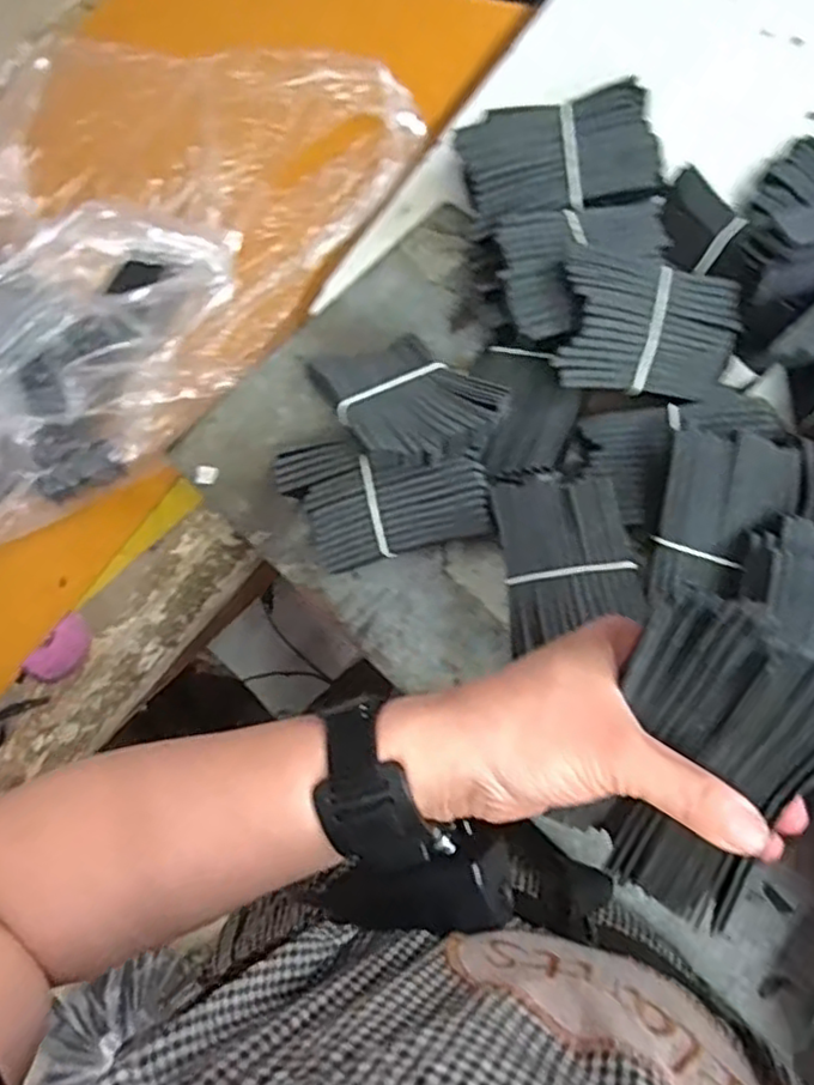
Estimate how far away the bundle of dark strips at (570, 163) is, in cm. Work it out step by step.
Edges: (464, 179), (655, 135)
True size ≈ 11.5 cm
Size in the image = √((655 - 464)² + (179 - 135)²) = 196 px
Focal length ≈ 760 px
Depth = focal length · true size / size in the image = 760 · 11.5 / 196 = 44.6 cm
